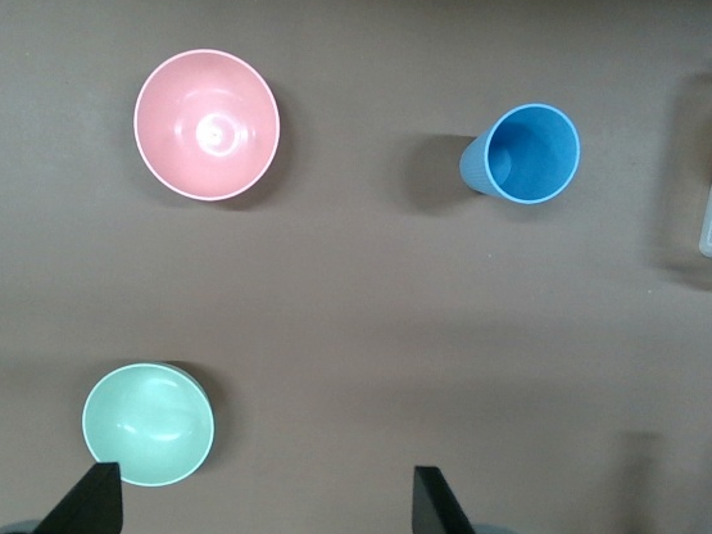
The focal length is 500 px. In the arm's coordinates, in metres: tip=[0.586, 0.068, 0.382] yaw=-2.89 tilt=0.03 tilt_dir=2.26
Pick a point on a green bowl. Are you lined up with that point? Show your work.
Green bowl: at (149, 415)
Where the gripper would land: (287, 301)
Gap right in the image ≈ -0.157 m
Gap up in the image ≈ -0.126 m
Image right, in the arm's axes = (cos(yaw), sin(yaw)) = (cos(-2.89), sin(-2.89)) = (-0.969, -0.249)
Image up, in the arm's axes = (-sin(yaw), cos(yaw)) = (0.249, -0.969)
Move = gap right × image right + gap up × image up = -0.157 × (-0.969, -0.249) + (-0.126) × (0.249, -0.969) = (0.121, 0.161) m
Goal = tip + move = (0.586, 0.068) + (0.121, 0.161) = (0.707, 0.229) m
Distance to move = √(0.121² + 0.161²) = 0.201 m
Lined up (within 0.02 m)? 0.201 ≥ 0.02, so no
